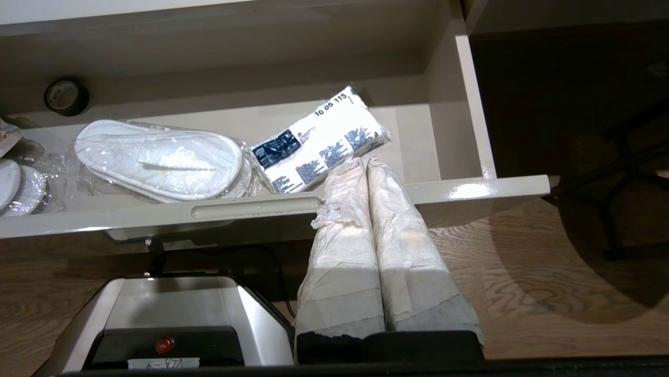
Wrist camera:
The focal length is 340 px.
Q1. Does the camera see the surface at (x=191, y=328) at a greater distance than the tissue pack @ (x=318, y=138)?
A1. Yes

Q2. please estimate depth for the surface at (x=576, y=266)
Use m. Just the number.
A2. 0.898

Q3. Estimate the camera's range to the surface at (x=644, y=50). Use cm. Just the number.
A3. 103.6

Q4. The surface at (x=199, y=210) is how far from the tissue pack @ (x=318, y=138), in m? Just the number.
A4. 0.222

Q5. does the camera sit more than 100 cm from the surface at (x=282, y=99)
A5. No

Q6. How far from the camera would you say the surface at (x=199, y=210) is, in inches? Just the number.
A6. 13.4

